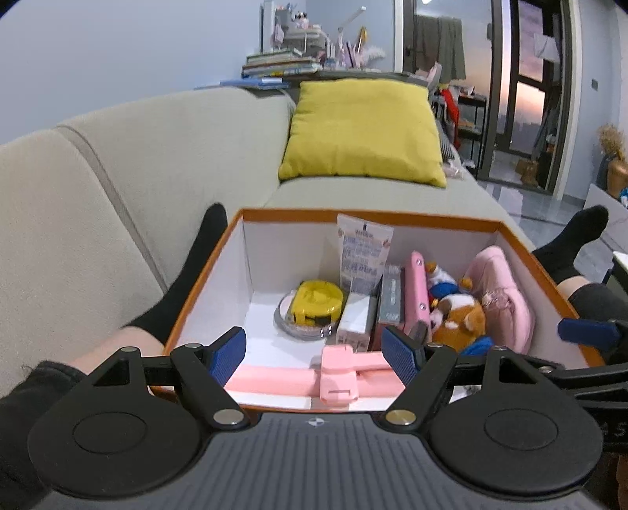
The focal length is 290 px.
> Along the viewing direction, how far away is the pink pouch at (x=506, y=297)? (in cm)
23
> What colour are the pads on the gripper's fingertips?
The fingertip pads are dark blue.
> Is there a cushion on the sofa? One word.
Yes
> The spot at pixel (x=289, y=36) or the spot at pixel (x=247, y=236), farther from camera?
spot at pixel (x=289, y=36)
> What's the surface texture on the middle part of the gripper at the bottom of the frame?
It has fine parallel ridges running along it.
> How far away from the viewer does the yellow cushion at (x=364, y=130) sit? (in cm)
74
